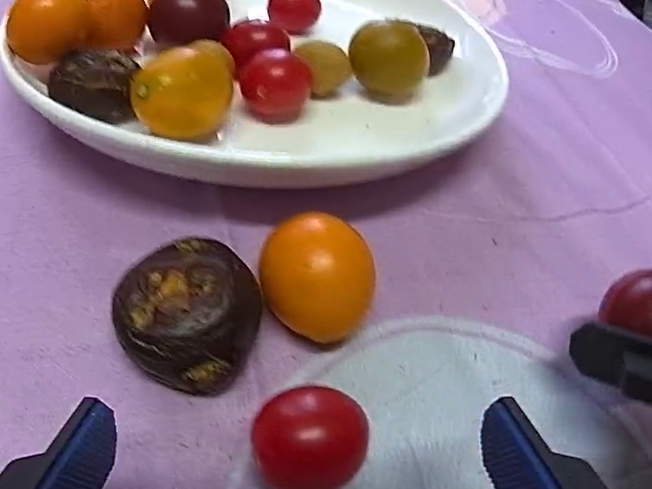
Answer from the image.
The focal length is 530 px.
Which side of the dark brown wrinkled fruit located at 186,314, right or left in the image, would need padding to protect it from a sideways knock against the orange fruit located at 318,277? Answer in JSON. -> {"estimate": "right"}
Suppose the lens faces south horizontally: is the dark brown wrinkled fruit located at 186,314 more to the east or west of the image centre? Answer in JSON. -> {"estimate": "east"}
